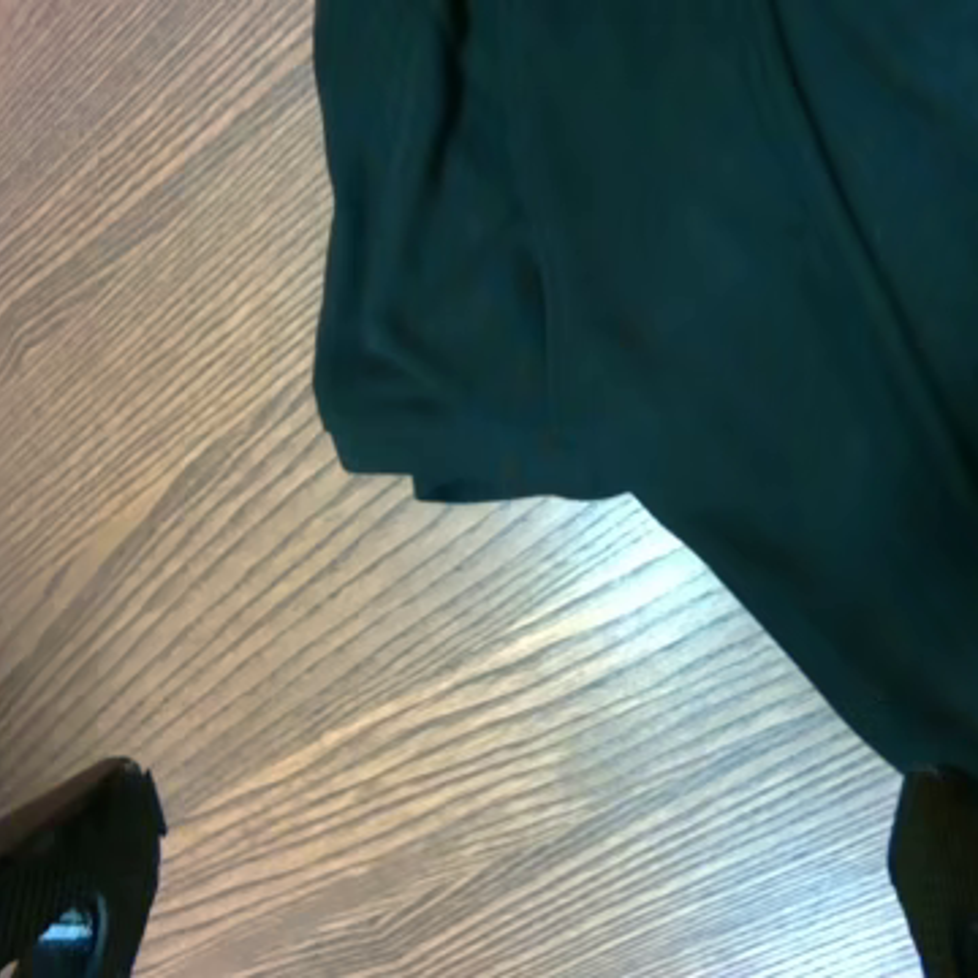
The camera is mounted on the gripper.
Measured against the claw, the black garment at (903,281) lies right.
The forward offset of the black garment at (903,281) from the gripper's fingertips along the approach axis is 17.6 cm.
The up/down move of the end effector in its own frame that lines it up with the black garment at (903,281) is 2.1 cm up.
